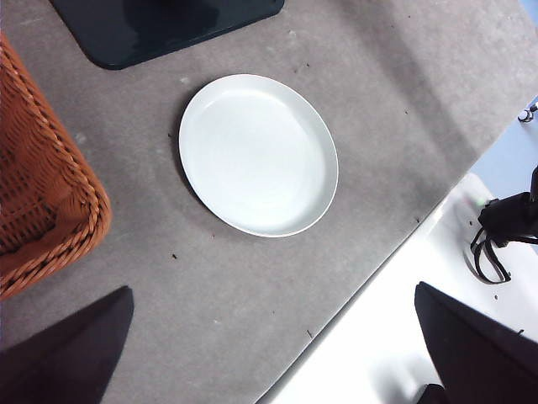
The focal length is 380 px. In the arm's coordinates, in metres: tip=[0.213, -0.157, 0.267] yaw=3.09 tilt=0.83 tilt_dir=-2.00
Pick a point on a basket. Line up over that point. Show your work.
Basket: at (42, 193)
Where the gripper would land: (169, 338)
Offset right in the picture ≈ -0.116 m
Offset up in the picture ≈ 0.107 m
Picture right, in the arm's axes = (cos(yaw), sin(yaw)) = (cos(3.09), sin(3.09)) = (-0.999, 0.052)
Picture up, in the arm's axes = (-sin(yaw), cos(yaw)) = (-0.052, -0.999)
Move = offset right × picture right + offset up × picture up = -0.116 × (-0.999, 0.052) + 0.107 × (-0.052, -0.999) = (0.110, -0.113) m
Target = tip + move = (0.213, -0.157) + (0.110, -0.113) = (0.323, -0.270) m
Length of the move = √(0.110² + (-0.113)²) = 0.158 m
Lined up before the move (within 0.02 m)? 0.158 ≥ 0.02, so no
